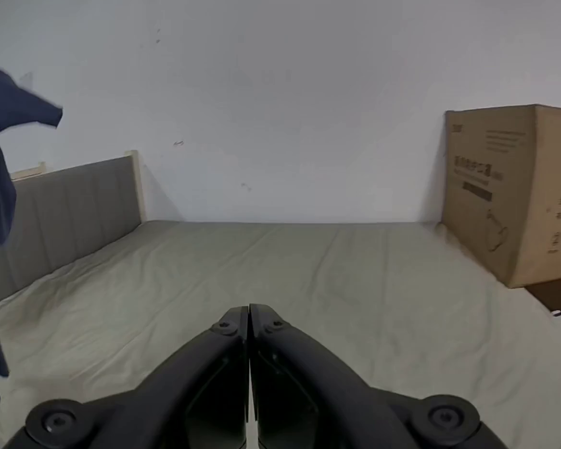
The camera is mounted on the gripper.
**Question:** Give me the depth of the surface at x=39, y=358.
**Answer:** approx. 39.4 centimeters

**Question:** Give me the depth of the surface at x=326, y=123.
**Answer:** approx. 109.8 centimeters

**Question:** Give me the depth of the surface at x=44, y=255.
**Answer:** approx. 72.4 centimeters

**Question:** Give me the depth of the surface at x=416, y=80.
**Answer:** approx. 97.1 centimeters

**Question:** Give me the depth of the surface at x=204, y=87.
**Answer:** approx. 111.4 centimeters

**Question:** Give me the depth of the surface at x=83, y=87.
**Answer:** approx. 117.5 centimeters

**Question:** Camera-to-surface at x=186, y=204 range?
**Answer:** approx. 131.9 centimeters

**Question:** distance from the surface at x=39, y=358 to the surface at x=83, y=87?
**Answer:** approx. 148.5 centimeters

